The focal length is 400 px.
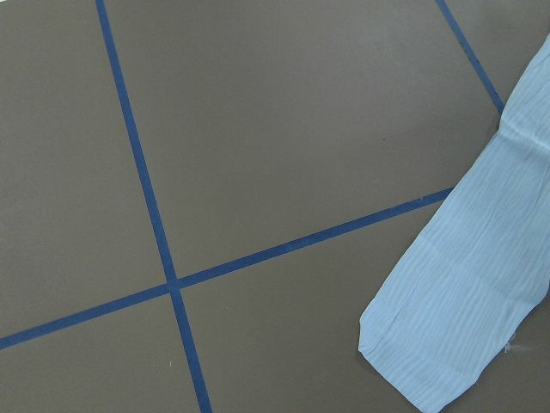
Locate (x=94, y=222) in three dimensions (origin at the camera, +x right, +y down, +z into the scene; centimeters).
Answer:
(-18.3, 1.4, 40.6)

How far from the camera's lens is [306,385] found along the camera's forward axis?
0.365 meters

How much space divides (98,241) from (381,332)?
29.1 cm

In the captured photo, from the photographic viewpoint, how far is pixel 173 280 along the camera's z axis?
0.390 m

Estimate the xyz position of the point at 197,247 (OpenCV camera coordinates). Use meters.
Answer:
(-0.078, 0.039, 0.400)

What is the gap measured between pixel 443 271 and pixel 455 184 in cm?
9.6

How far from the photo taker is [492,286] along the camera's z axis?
0.390 metres

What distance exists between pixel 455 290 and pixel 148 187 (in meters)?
0.326

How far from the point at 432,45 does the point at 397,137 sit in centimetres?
13.3

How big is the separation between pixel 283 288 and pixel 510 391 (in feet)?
0.751

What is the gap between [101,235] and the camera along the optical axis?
1.320 ft

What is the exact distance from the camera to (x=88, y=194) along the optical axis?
41.4 centimetres

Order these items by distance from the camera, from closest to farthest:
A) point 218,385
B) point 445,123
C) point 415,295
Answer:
point 218,385 → point 415,295 → point 445,123

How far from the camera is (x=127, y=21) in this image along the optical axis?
18.82 inches

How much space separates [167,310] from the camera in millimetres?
382

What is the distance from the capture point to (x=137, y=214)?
409 millimetres

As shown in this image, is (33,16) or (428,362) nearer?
(428,362)

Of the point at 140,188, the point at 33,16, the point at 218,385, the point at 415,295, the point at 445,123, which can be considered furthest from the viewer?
the point at 33,16

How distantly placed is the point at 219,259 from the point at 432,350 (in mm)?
219

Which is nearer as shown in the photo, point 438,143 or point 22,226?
point 22,226

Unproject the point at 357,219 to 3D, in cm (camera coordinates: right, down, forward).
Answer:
(8.5, 1.1, 41.1)

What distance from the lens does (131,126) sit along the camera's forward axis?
438 millimetres

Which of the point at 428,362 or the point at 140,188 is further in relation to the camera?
the point at 140,188
